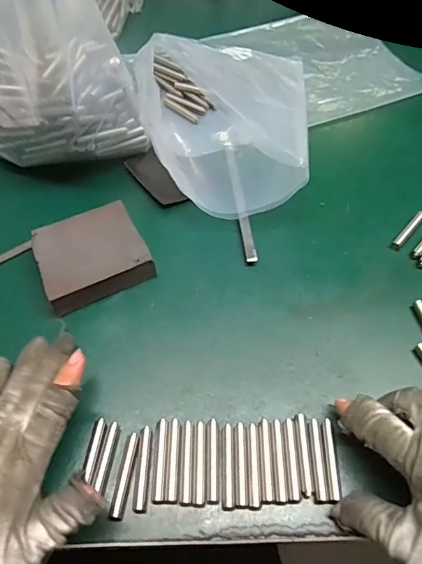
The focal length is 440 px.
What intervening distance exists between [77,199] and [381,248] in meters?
0.281

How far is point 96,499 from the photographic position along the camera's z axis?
0.227m

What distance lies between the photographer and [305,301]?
34.2cm

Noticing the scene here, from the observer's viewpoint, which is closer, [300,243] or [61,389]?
[61,389]

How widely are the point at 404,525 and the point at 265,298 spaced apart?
0.565ft

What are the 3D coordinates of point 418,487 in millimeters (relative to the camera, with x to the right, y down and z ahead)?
(104, 103, 222)

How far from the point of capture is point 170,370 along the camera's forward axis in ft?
1.024

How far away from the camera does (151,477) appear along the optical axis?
0.889 ft

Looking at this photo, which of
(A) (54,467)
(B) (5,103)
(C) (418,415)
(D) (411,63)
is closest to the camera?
(C) (418,415)

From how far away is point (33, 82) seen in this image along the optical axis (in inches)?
12.99

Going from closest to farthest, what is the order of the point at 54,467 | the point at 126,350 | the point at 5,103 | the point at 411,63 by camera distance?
the point at 54,467 → the point at 126,350 → the point at 5,103 → the point at 411,63

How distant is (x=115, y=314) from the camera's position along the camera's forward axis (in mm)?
337

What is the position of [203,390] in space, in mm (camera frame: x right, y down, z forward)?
(-5, 75, 304)

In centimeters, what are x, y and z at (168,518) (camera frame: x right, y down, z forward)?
(-2.5, 13.9, 26.2)

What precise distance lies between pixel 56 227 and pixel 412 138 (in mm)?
361

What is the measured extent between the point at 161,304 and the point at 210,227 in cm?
8.6

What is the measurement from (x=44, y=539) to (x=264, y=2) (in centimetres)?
88.7

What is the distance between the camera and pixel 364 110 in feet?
1.567

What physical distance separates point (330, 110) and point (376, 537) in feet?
1.291

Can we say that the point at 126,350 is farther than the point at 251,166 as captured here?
No

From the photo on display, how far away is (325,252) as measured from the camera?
0.369 metres

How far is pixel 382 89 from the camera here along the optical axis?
1.637 feet

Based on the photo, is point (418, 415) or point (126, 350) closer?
point (418, 415)
